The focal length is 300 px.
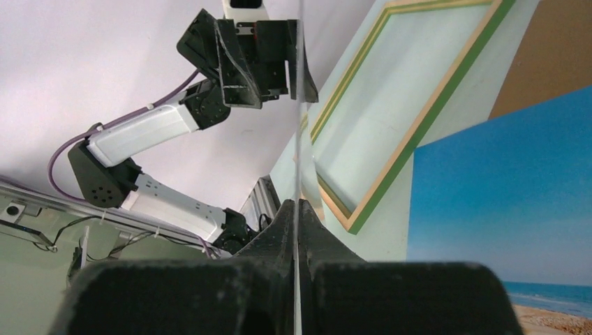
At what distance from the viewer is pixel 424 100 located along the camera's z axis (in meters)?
0.494

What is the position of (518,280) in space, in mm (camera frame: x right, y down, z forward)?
(211, 107, 286)

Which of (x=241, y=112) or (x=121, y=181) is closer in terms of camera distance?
(x=121, y=181)

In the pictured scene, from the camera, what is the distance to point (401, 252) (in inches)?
16.38

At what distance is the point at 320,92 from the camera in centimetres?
87.0

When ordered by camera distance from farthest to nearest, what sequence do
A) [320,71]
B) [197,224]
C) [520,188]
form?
[320,71], [197,224], [520,188]

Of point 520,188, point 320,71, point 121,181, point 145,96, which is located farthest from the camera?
point 320,71

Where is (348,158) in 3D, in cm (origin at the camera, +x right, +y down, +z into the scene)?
(10.3, -2.1, 61.4)

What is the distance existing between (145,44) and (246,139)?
0.361 meters

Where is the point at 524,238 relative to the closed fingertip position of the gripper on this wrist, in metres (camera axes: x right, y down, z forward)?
(0.226, 0.052, 0.146)

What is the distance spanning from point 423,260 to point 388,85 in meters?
0.356

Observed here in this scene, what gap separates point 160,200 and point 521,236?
0.558 m

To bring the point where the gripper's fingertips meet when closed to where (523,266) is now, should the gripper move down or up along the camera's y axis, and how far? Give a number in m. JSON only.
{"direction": "down", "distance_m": 0.077}

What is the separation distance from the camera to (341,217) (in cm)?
53.4

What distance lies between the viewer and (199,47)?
43.2cm

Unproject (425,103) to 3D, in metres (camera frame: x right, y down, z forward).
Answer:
(0.208, -0.107, 0.491)

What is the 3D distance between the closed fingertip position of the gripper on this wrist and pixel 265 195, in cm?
75.3

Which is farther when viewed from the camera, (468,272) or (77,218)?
(77,218)

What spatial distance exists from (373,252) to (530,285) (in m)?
0.209

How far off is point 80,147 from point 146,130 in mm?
109

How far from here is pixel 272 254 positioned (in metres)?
0.079

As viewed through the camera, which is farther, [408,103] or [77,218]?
[77,218]

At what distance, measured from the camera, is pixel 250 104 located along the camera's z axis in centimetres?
35.1

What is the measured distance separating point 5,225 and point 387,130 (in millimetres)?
1050

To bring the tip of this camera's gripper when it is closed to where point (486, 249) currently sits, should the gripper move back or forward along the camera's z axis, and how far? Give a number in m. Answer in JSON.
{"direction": "forward", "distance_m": 0.172}

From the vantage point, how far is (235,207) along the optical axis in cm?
102.5

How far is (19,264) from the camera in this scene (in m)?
0.896
